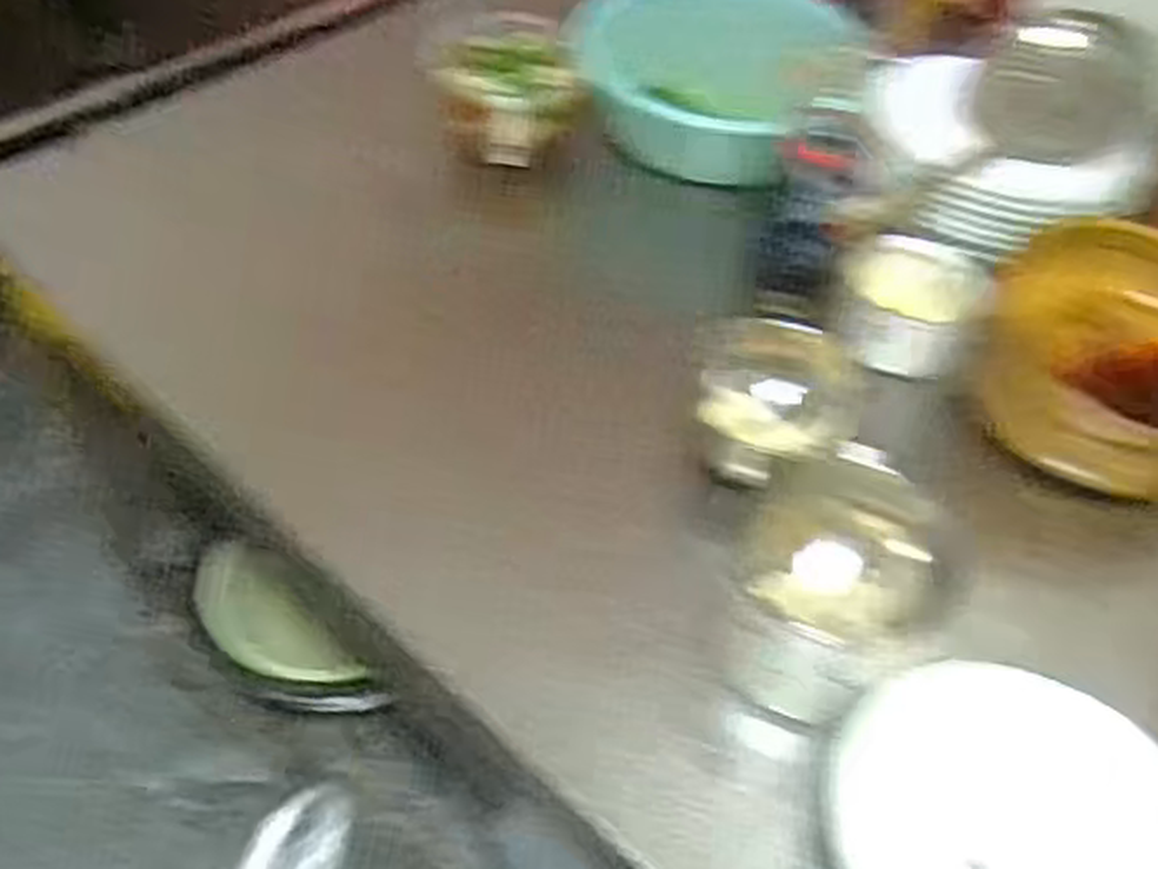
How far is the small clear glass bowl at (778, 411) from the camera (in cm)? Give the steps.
Opposite edges: (758, 316), (758, 487)
Actual span ≈ 12.1 cm
Span in the image = 487 − 316 = 171 px
Focal length ≈ 1120 px
Distance = focal length × actual span ÷ span in the image = 1120 × 12.1 ÷ 171 = 79.3 cm
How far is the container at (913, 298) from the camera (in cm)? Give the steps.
Opposite edges: (842, 293), (988, 292)
Actual span ≈ 11.2 cm
Span in the image = √((988 − 842)² + (293 − 292)²) = 146 px
Distance = focal length × actual span ÷ span in the image = 1120 × 11.2 ÷ 146 = 85.9 cm
